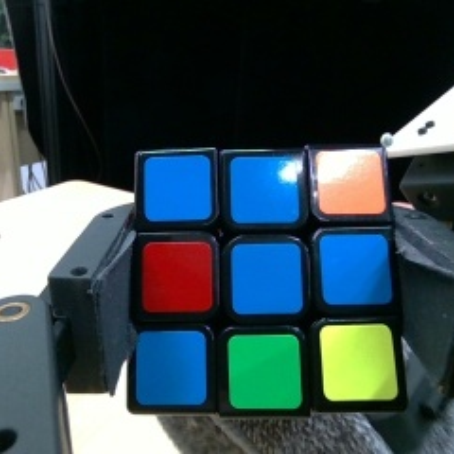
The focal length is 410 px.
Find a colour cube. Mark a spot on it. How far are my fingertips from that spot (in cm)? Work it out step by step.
Where the fingertips would meet: pixel (254, 250), depth ~ 11.2 cm
Colour cube: pixel (265, 305), depth ~ 9.2 cm
Forward = object depth - fingertip depth = 9.2 - 11.2 = -2.0 cm
Right of the fingertips ~ 0.1 cm
Down from the fingertips ~ 1.1 cm
Distance = sqrt(forward**2 + right**2 + down**2) = sqrt((-2.0)**2 + 0.1**2 + 1.1**2) = 2.3 cm
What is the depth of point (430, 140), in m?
0.182
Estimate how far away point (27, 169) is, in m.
1.910
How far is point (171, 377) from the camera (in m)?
0.091
